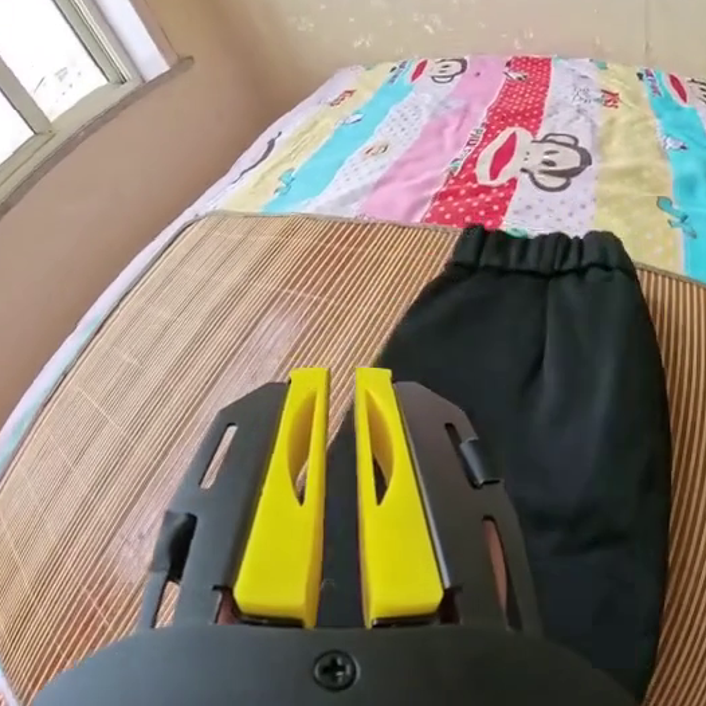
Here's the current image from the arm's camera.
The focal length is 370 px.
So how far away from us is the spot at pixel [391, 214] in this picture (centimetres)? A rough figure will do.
52 cm
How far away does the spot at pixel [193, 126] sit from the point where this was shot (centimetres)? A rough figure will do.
111 cm
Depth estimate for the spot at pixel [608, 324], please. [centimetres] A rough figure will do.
30 cm
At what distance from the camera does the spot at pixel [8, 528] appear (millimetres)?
422 mm
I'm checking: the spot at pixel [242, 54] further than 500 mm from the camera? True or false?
true
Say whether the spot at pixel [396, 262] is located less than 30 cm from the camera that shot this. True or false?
false
